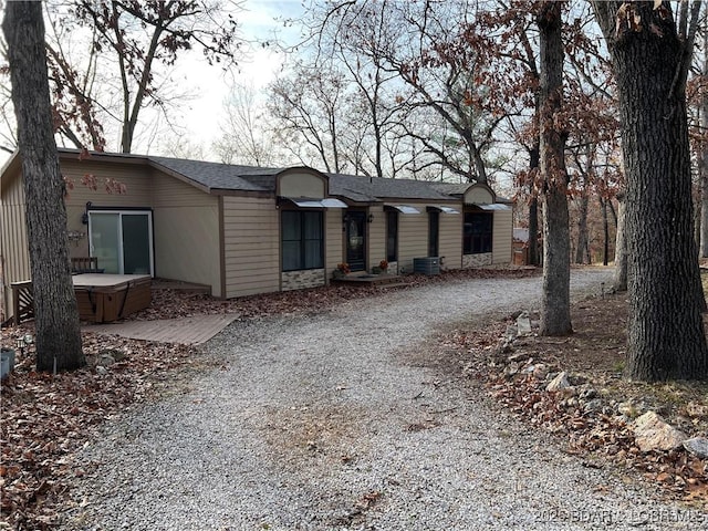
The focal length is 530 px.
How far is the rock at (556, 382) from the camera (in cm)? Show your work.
Opposite edges: (546, 386), (569, 386)
Real size ≈ 22.1 cm
Size in the image = 569 − 546 = 23 px
Depth = focal length × real size / size in the image = 530 × 22.1 / 23 = 509.3 cm
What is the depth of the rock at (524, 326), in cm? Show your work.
Opposite edges: (522, 313), (524, 335)
Real size ≈ 33.7 cm
Size in the image = √((524 − 522)² + (335 − 313)²) = 22 px
Depth = focal length × real size / size in the image = 530 × 33.7 / 22 = 811.9 cm
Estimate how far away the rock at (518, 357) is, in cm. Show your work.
Opposite edges: (507, 358), (529, 355)
Real size ≈ 25.9 cm
Size in the image = √((529 − 507)² + (358 − 355)²) = 22 px
Depth = focal length × real size / size in the image = 530 × 25.9 / 22 = 624.0 cm
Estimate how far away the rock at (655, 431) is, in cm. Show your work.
Opposite edges: (633, 436), (685, 436)
Real size ≈ 37.2 cm
Size in the image = 685 − 633 = 52 px
Depth = focal length × real size / size in the image = 530 × 37.2 / 52 = 379.2 cm
